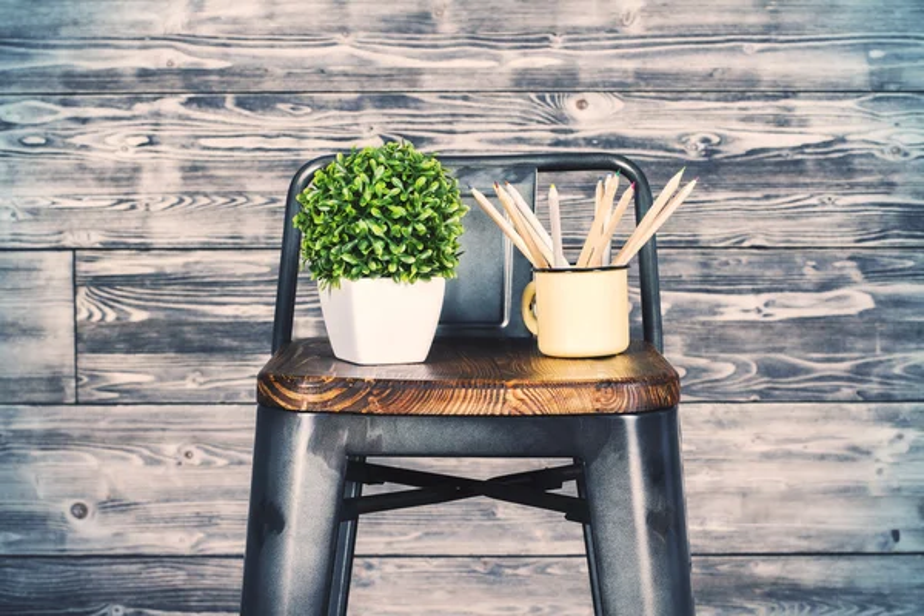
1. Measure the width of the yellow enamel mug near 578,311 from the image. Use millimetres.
85 millimetres
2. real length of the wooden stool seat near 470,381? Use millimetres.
312 millimetres
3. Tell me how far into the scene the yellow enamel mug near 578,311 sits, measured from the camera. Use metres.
1.128 metres
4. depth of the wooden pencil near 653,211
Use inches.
44.9 inches
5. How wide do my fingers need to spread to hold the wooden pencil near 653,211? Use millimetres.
7 millimetres
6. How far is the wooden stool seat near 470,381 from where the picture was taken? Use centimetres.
103.0 centimetres
